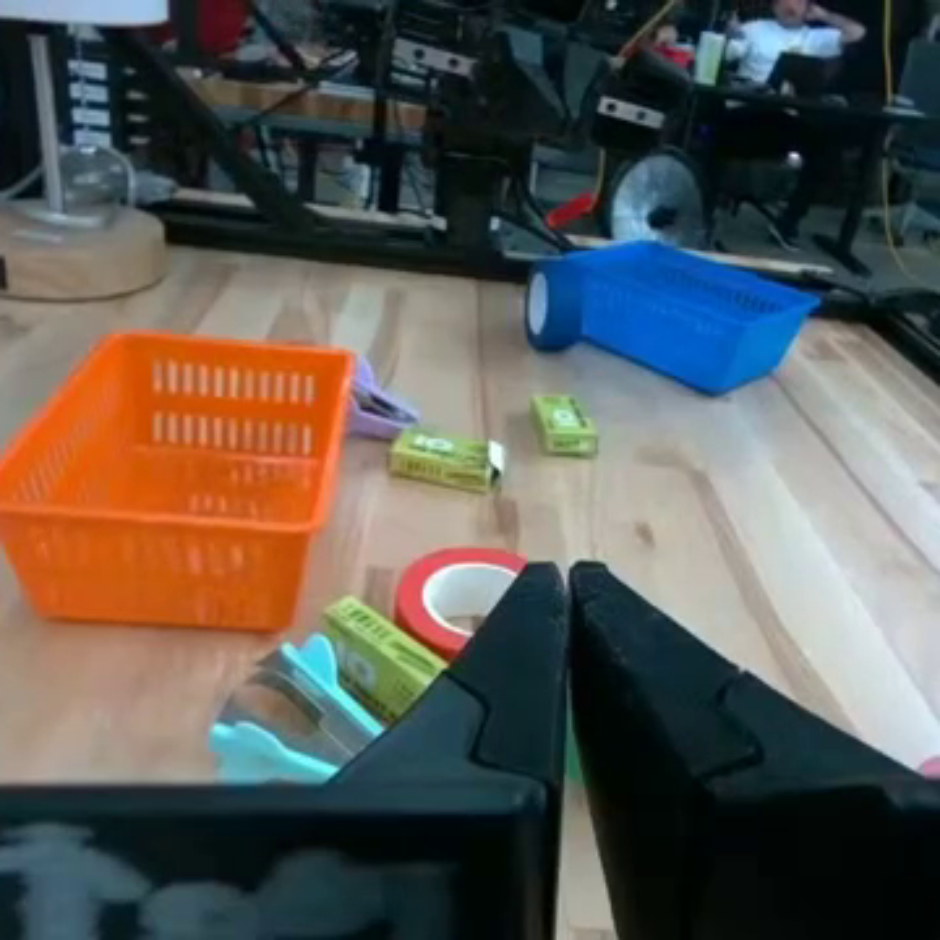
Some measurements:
Direction check: does moving the orange basket at 236,432 to the red tape roll at 450,586 mean going left or right in the image?
(A) left
(B) right

(B) right

If the robot picked up the orange basket at 236,432 and carried it over to the red tape roll at 450,586, would it move up or down in the image?
(A) down
(B) up

(A) down

